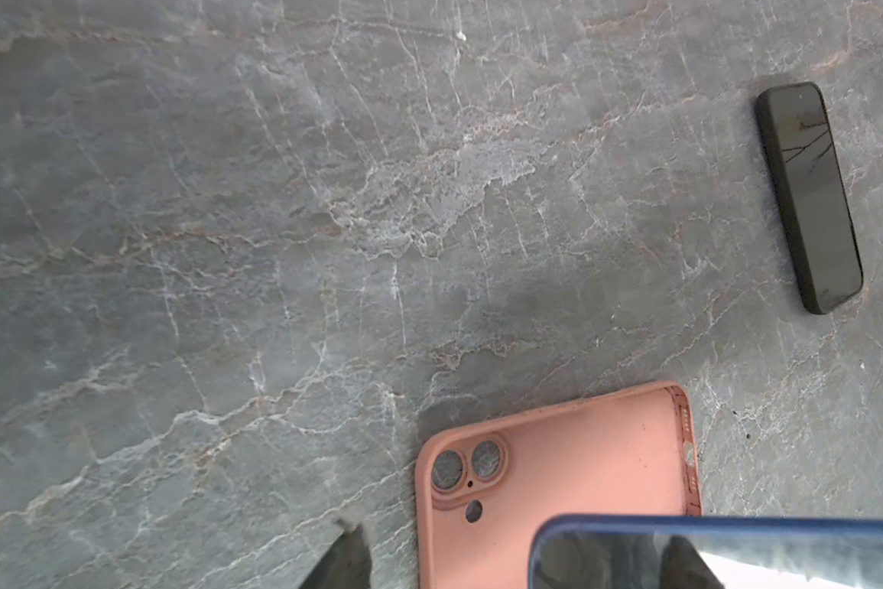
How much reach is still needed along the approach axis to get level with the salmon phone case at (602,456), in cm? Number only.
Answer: 11.5
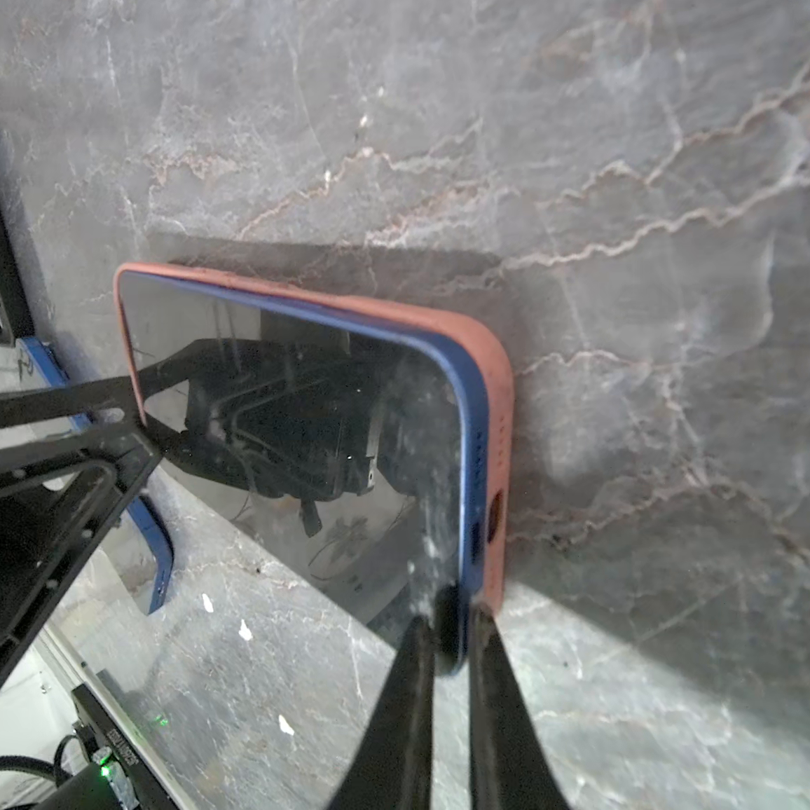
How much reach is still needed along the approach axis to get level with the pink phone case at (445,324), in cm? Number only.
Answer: 2.4
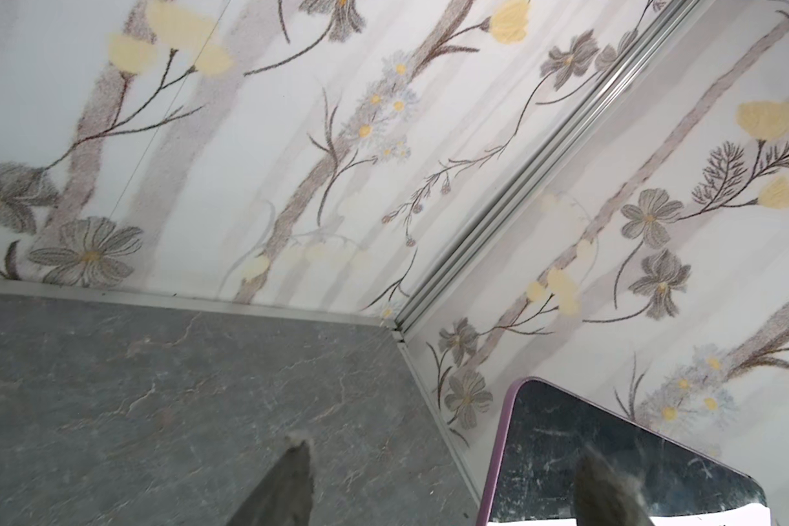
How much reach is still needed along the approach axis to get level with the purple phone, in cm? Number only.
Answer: 6.0
